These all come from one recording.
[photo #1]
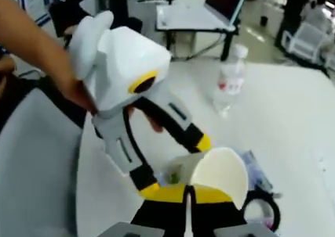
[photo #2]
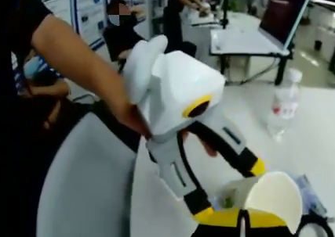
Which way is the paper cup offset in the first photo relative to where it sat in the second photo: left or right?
left
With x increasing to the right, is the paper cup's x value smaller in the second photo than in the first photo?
no
